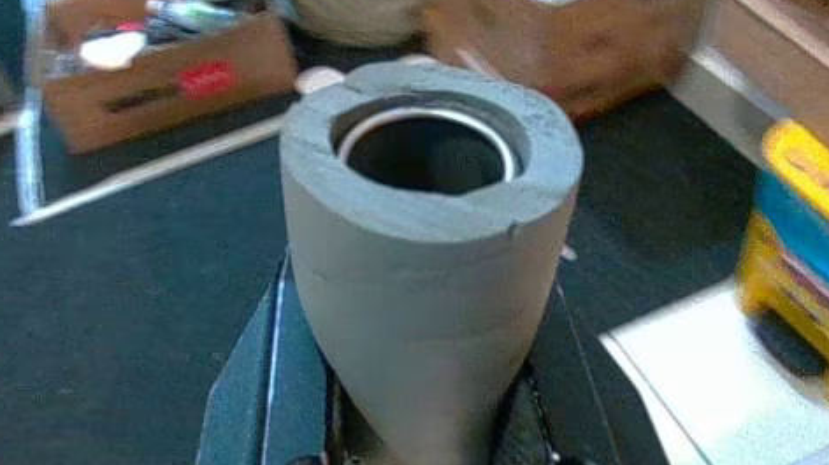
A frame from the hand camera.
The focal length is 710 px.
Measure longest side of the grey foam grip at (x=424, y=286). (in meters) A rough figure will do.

0.04 meters

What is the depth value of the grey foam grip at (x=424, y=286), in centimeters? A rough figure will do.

6 centimeters

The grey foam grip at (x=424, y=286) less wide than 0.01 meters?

no

